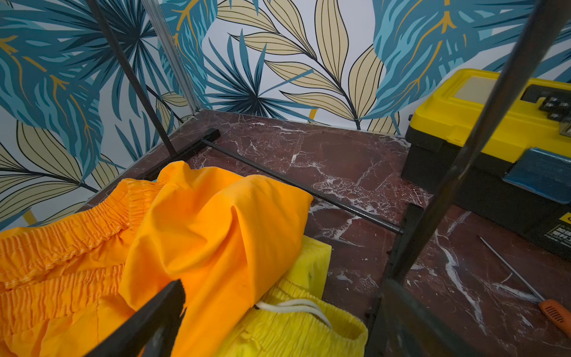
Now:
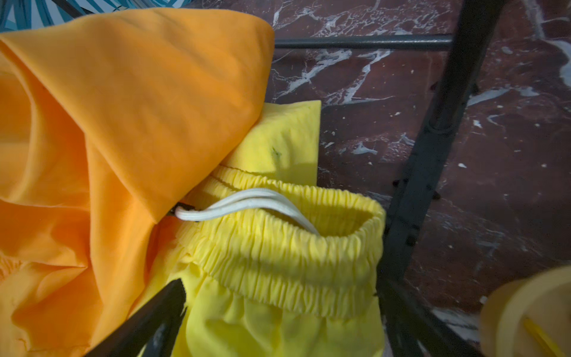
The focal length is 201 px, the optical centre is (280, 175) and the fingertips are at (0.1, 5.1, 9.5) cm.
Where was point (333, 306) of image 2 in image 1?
out of view
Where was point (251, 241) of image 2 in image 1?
[300, 332]
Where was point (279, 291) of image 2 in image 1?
out of view
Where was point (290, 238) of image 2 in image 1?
[326, 335]
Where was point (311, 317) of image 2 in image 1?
out of view
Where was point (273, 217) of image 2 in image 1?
[318, 320]
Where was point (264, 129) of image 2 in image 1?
[304, 259]
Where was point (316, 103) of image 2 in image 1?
[329, 247]
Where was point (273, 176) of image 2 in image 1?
[307, 291]
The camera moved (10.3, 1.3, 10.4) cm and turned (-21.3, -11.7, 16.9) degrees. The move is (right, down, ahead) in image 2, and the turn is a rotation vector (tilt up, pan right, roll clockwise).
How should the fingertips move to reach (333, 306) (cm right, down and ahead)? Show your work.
In image 1: out of view, so can't triangulate
Estimated depth ~ 9.0 cm
Right of the camera ~ 2.4 cm
Down from the camera ~ 5.5 cm
From the fingertips = (right, down, depth) - fingertips = (2.4, 5.5, 9.0) - (0.1, 5.1, 9.5) = (2.3, 0.4, -0.5) cm
Between the fingers? maybe
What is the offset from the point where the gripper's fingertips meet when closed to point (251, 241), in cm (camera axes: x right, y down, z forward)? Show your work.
In image 1: (300, 332)
Lens distortion: small
Corrected for the turn = (300, 332) rotated by (21.3, 11.7, -16.9) degrees = (365, 225)
Disparity in x = 365 - 251 = 114 px
Pixels from centre = 365 - 280 = 85 px
Depth = (focal length * move right - pixels from centre * move ahead) / disparity = (201 * 10.3 - 85 * 10.4) / 114 = (2070.3 - 884) / 114 = 1186.3 / 114 = 10.4 cm
Right of the camera ~ -1.5 cm
Down from the camera ~ 3.2 cm
From the fingertips = (right, down, depth) - fingertips = (-1.5, 3.2, 10.4) - (0.1, 5.1, 9.5) = (-1.6, -1.9, 0.9) cm
Between the fingers? no
